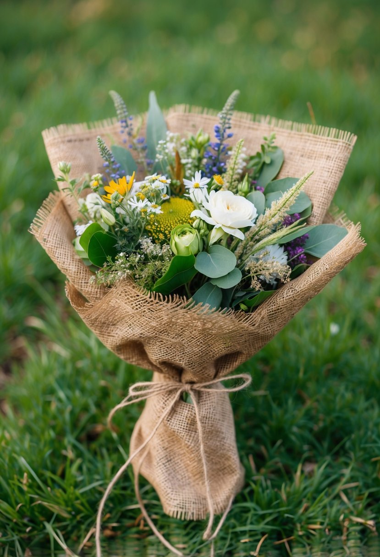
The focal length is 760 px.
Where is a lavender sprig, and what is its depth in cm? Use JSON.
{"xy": [221, 137], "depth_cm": 78.3}
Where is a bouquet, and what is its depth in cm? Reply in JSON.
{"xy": [191, 268], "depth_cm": 70.4}
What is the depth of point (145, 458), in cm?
87.9
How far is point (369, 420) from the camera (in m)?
0.96
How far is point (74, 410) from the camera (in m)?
0.97
